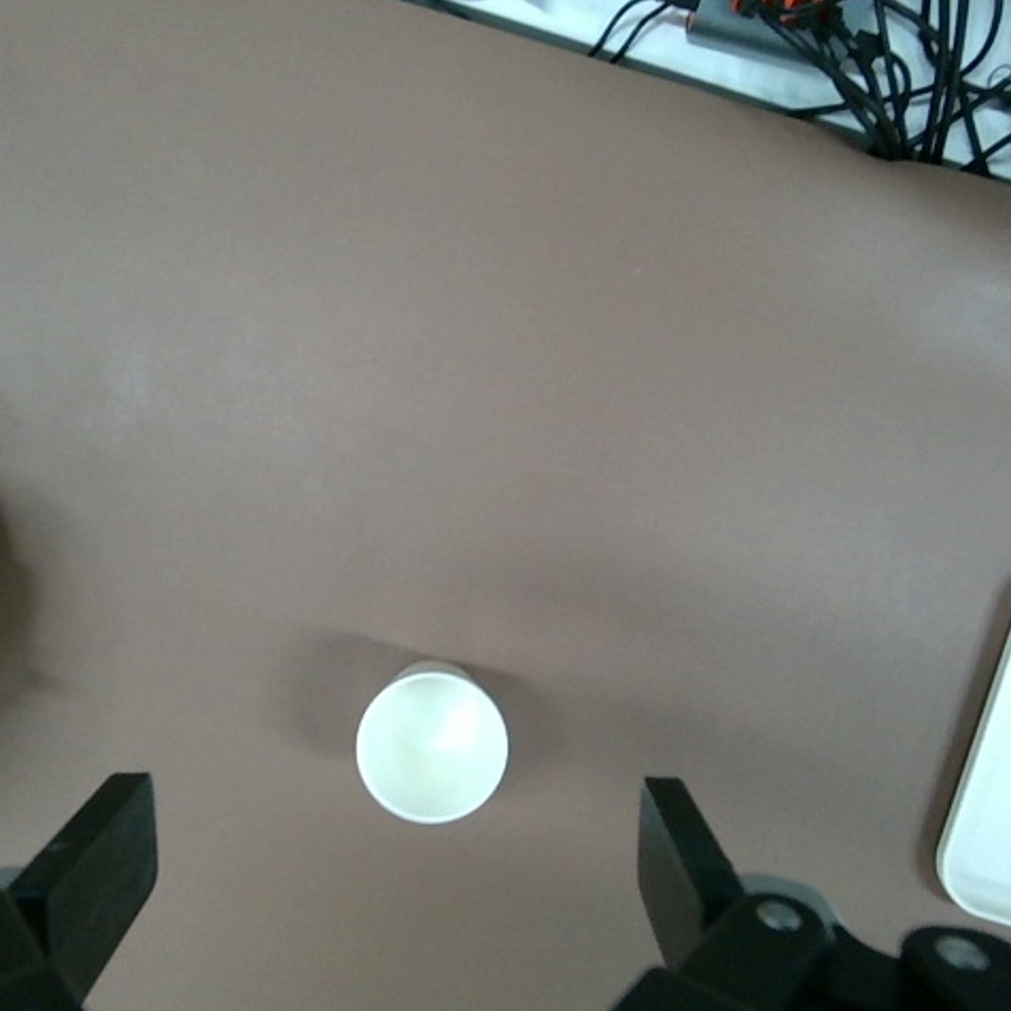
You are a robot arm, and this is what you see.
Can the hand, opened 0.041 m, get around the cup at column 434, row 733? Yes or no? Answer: no
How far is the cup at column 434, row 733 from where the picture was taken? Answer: 0.425 m
